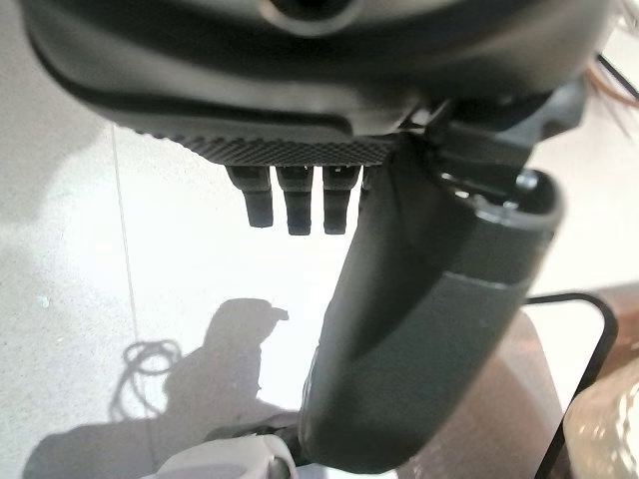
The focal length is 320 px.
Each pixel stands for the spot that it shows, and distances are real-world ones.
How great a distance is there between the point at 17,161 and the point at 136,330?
0.38 metres

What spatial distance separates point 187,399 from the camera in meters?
0.47

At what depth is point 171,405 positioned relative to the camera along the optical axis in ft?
1.53

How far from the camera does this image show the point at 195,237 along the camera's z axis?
58.9 cm

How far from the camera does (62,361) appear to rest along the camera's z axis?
458mm

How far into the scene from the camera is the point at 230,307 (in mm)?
549

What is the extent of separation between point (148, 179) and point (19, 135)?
0.788ft

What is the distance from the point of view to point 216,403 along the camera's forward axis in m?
0.48

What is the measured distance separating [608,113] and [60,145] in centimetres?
164.2

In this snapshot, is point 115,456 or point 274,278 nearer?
point 115,456

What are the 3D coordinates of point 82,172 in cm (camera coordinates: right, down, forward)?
(-44.7, -11.6, 59.1)

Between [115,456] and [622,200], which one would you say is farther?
[622,200]

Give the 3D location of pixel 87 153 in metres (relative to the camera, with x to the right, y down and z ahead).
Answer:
(-0.452, -0.155, 0.609)

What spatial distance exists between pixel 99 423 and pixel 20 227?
340mm

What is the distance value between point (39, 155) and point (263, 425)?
61.4 cm

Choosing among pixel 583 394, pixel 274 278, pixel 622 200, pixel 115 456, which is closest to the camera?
pixel 583 394

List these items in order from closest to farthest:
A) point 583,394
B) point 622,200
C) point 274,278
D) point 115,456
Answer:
point 583,394
point 115,456
point 274,278
point 622,200

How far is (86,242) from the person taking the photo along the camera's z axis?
0.54 meters

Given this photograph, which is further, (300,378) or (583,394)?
(300,378)

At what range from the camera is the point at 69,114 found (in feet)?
2.09

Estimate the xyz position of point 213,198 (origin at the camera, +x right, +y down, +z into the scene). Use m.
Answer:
(-0.223, -0.073, 0.633)

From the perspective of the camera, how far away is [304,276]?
606mm

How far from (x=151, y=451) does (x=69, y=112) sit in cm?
63.5
